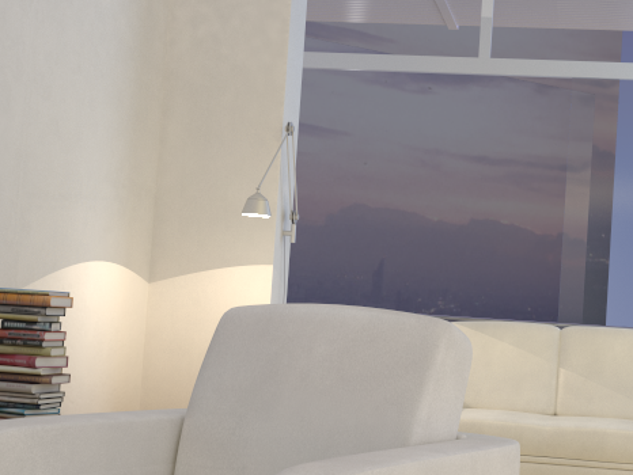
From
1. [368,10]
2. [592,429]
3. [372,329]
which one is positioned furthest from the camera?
[368,10]

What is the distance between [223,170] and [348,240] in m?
7.42

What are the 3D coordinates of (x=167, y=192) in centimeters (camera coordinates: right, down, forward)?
(-83, -25, 691)

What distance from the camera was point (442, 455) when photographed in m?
2.33

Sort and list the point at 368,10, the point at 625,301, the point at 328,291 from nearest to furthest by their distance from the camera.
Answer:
the point at 625,301
the point at 368,10
the point at 328,291

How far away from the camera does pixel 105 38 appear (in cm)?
616

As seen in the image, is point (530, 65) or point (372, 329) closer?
point (372, 329)

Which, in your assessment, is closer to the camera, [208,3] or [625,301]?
[208,3]

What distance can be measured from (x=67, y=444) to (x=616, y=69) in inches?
281

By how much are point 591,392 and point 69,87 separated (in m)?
3.06

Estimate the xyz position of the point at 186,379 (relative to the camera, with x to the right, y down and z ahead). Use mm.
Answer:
(-718, 794, 6807)

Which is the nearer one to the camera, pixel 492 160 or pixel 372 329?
pixel 372 329

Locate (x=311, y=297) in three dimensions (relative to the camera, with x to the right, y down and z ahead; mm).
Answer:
(-48, 700, 13966)

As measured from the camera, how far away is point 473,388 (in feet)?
21.1

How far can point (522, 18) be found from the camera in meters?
10.4

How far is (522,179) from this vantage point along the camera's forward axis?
50.4 ft

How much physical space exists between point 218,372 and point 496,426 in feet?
10.6

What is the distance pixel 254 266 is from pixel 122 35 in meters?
1.42

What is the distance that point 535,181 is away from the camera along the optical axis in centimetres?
1547

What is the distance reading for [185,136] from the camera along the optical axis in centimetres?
692

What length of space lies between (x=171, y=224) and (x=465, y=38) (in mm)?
9397

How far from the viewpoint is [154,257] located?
6.90 meters

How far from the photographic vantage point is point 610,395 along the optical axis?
6255 mm
